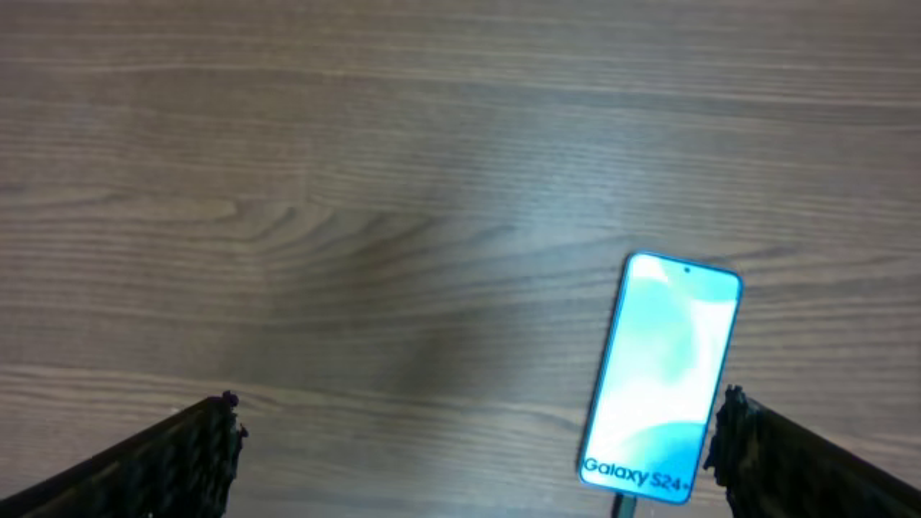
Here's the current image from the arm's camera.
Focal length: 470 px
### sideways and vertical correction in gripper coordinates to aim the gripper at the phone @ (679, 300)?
141 millimeters to the right, 83 millimeters down.

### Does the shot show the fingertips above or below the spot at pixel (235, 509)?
Above.

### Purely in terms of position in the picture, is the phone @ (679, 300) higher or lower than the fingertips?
Higher.

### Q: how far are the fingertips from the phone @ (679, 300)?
~249 millimeters.

